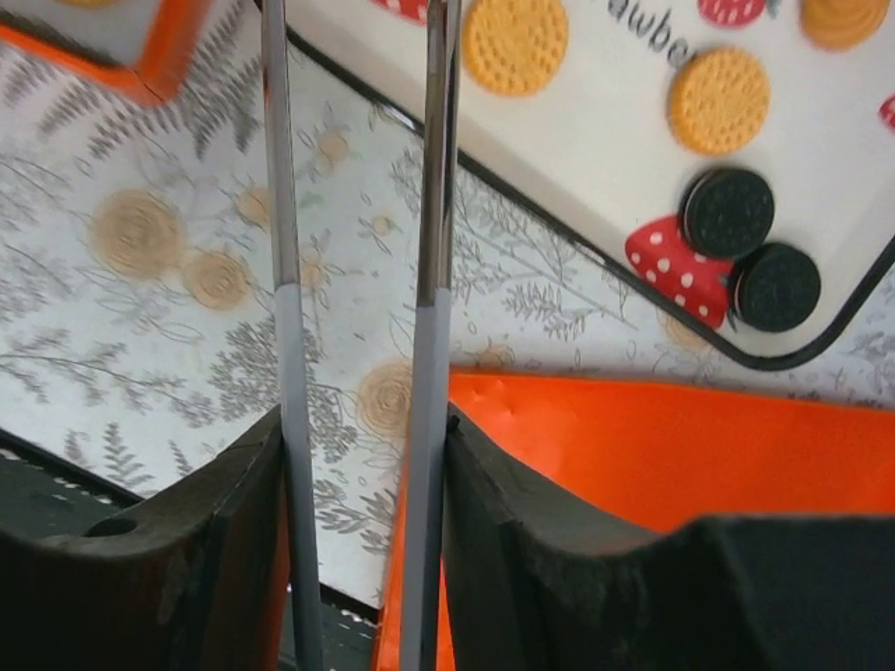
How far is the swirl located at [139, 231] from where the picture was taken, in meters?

I'd say 0.275 meters.

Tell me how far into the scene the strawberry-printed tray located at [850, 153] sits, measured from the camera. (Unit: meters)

0.309 meters or so.

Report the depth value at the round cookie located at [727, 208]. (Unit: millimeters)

Close to 294 millimeters.

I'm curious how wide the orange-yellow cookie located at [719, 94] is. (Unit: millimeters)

Best guess: 49 millimeters.

